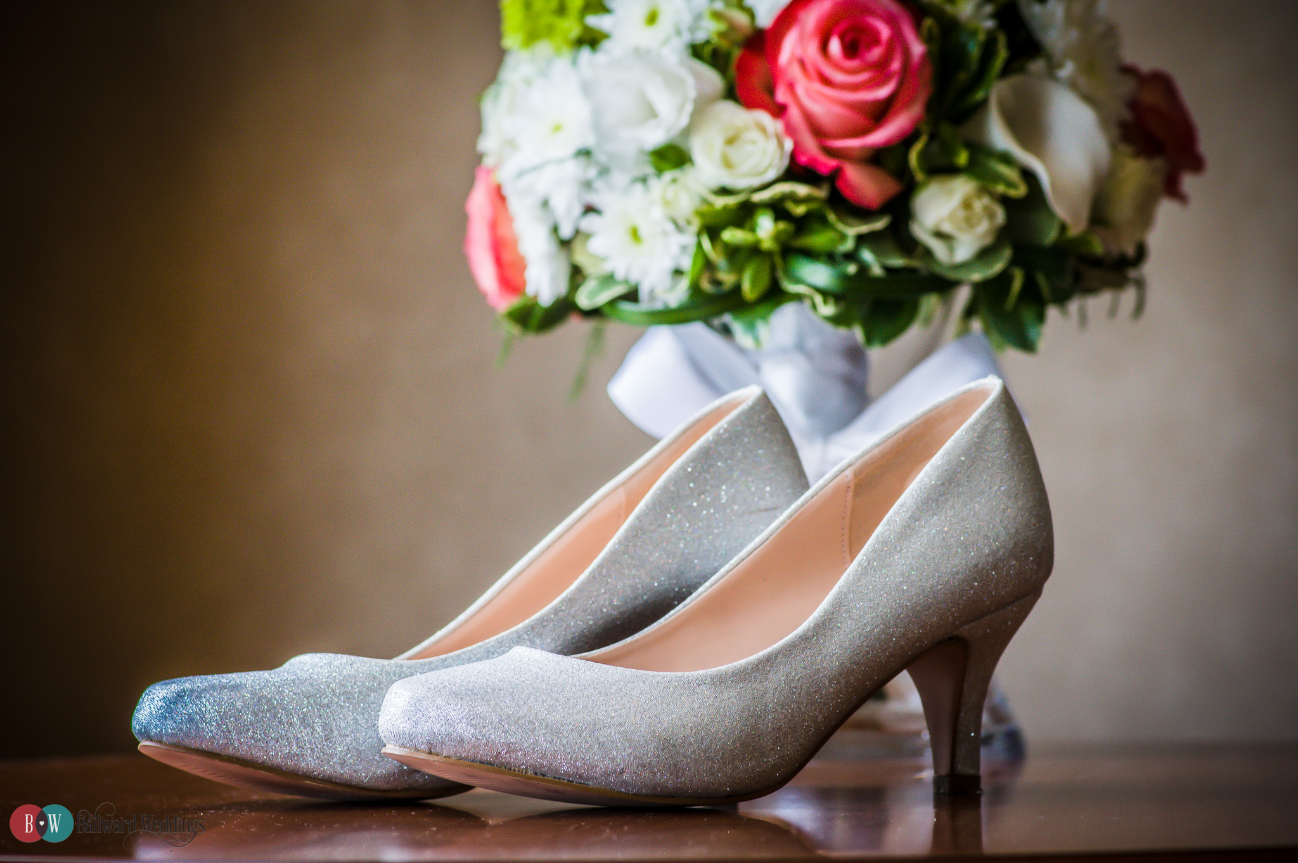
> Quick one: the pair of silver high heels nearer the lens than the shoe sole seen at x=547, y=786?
no
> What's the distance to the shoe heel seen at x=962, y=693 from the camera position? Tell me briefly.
489 mm.
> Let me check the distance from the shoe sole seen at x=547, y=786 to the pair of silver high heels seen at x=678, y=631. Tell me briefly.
Somewhere around 109 mm.
